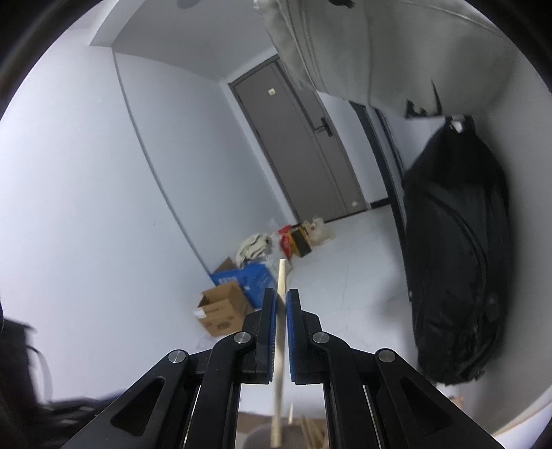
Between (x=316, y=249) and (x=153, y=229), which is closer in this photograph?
(x=153, y=229)

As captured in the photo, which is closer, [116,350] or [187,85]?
[116,350]

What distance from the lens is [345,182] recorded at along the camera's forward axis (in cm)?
217.3

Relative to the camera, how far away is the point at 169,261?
1088 millimetres

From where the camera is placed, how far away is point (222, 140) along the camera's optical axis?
182.4 cm

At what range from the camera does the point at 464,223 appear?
161 mm

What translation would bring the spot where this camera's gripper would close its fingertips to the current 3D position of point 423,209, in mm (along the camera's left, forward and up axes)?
(-182, 101, 75)

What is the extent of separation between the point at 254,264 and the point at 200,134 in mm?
1196

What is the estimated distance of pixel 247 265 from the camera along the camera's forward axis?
1.436 metres

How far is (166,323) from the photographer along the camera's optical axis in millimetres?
951

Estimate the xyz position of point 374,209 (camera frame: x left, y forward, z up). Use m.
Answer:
(-1.001, 2.132, 0.331)

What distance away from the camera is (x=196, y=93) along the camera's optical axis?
5.274ft

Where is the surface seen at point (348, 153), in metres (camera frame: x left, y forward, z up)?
(-0.689, 2.005, 0.889)

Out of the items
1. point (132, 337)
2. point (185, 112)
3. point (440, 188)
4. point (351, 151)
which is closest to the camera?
point (440, 188)

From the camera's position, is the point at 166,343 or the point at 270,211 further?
the point at 270,211

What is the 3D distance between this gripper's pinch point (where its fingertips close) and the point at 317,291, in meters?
1.266

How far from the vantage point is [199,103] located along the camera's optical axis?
162.3cm

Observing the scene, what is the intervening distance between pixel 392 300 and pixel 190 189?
1.437 meters

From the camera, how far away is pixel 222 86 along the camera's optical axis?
2.004 metres

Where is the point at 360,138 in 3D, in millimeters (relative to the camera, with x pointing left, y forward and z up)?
(-788, 1880, 1023)

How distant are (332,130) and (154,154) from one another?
168.0 centimetres

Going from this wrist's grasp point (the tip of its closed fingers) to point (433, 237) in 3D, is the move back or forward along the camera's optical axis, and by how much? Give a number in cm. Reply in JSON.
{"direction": "forward", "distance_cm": 8.0}

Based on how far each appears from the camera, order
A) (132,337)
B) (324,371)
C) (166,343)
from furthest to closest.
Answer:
(166,343) → (132,337) → (324,371)

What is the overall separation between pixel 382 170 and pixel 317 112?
1.644 metres

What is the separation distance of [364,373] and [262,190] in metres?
2.272

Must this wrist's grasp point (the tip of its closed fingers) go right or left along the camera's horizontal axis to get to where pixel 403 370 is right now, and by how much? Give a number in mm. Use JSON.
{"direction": "right", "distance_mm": 41}

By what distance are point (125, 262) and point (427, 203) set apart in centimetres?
116.1
